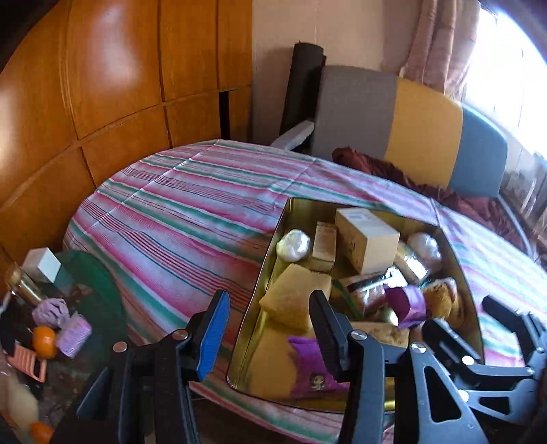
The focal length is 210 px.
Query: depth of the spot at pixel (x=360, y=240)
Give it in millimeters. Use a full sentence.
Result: In this image, the depth of the spot at pixel (x=360, y=240) is roughly 232 millimeters.
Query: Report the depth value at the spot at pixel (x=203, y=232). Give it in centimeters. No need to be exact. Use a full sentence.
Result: From the viewpoint of this photo, the spot at pixel (x=203, y=232) is 33 centimeters away.
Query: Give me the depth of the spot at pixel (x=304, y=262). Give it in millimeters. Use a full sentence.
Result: Relative to the camera, the spot at pixel (x=304, y=262) sits at a depth of 273 millimeters.
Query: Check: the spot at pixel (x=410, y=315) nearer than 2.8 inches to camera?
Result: no
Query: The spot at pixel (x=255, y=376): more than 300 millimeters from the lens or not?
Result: no
